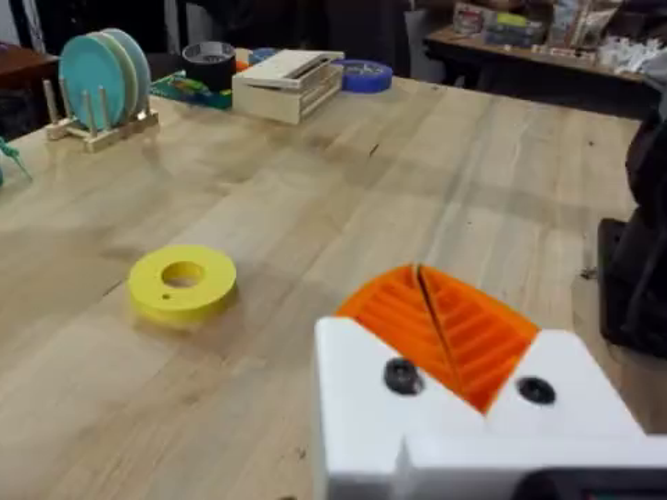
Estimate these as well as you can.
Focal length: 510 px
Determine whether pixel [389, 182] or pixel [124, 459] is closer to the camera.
Pixel [124, 459].

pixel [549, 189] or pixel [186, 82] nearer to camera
Pixel [549, 189].

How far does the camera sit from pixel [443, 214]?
~56.7cm.

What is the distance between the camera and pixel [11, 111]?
~131.2cm.

